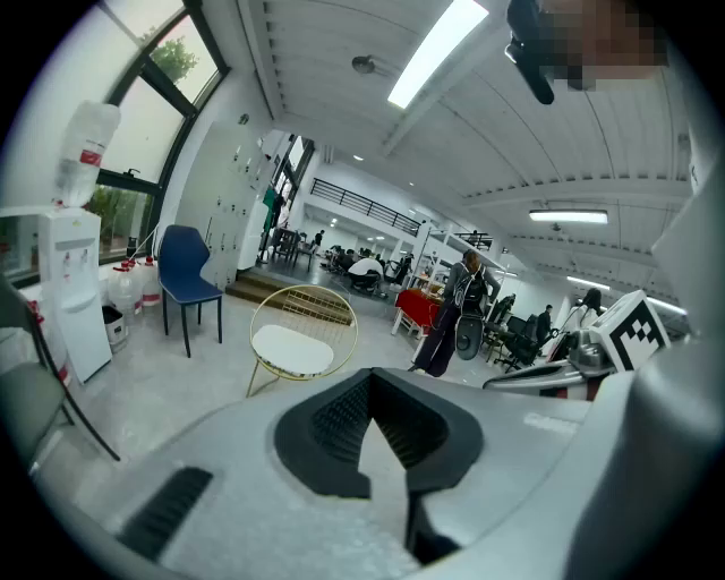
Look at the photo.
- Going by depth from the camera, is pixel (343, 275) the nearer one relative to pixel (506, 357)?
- No.
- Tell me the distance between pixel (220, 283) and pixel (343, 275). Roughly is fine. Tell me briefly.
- Just about 3.3 metres.
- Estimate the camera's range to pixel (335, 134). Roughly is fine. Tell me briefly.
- About 2.2 metres.
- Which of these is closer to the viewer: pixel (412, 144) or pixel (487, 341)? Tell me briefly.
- Pixel (412, 144) sits closer.
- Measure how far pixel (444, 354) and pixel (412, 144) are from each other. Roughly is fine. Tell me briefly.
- Straight line: 2.9 metres.
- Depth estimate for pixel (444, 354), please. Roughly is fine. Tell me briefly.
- It's roughly 1.7 metres from the lens.
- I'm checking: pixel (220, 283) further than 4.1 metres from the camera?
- No.
